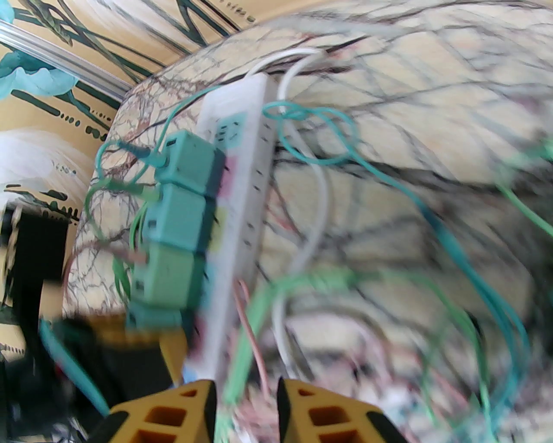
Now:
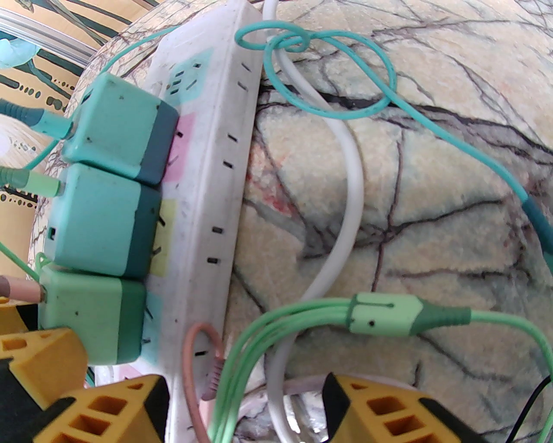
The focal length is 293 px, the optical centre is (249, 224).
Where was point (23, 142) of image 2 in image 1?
[64, 166]
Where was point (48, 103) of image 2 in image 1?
[87, 131]
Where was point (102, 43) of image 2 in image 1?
[136, 80]
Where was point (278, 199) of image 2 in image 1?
[284, 221]
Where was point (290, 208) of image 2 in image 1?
[291, 226]
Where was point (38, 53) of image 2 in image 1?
[76, 85]
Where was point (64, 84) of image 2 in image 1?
[101, 115]
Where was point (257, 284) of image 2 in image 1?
[270, 271]
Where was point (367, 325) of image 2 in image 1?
[326, 283]
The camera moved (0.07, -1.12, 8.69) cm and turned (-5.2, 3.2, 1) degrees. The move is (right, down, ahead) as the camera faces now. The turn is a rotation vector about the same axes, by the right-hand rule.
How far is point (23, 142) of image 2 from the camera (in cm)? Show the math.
Match in image 1: (64, 166)
Lens distortion: too large to triangulate
Estimated depth ~ 41.5 cm
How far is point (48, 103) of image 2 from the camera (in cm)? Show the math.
Match in image 1: (87, 131)
Lens distortion: too large to triangulate
Estimated depth ~ 44.2 cm
